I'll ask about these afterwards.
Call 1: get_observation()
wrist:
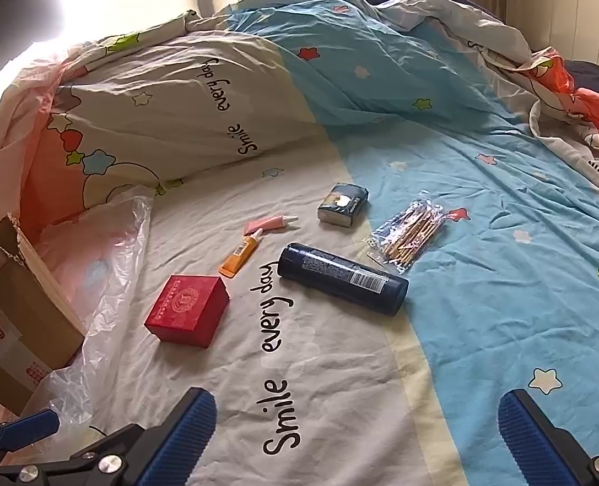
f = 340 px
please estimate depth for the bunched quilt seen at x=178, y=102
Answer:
51.8 centimeters
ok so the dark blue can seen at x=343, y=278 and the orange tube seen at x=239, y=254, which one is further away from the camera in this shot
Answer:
the orange tube
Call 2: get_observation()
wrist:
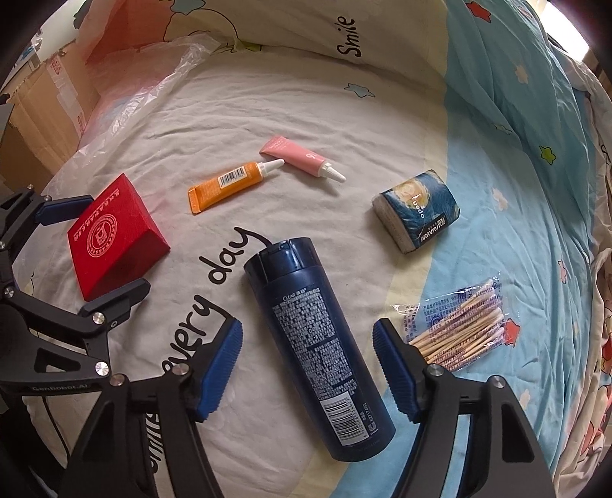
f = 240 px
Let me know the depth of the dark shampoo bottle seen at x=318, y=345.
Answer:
10.9 centimeters
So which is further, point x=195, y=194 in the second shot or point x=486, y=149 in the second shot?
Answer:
point x=486, y=149 in the second shot
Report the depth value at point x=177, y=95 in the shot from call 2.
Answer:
19.6 centimeters
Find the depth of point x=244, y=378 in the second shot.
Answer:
12.6 centimeters
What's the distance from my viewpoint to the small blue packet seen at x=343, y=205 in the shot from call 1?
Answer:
41.0 centimeters
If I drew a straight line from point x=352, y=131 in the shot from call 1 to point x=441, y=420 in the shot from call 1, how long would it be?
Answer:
50.2 centimeters
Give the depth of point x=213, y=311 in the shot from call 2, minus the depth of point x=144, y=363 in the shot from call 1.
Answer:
-18.5 centimeters
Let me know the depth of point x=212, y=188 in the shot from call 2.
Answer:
15.4 centimeters
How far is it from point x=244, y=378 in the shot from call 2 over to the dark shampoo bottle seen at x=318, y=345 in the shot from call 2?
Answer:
5.5 centimeters
